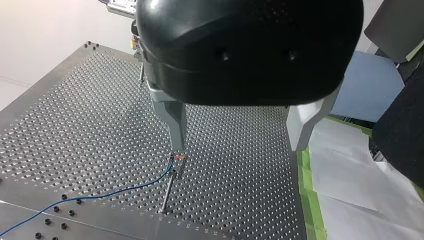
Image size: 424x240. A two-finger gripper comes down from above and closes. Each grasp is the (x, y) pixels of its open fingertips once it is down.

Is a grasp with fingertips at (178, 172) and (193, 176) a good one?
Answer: No

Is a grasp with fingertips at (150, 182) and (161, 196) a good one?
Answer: No

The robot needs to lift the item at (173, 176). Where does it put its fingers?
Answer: [[162, 181], [179, 184]]

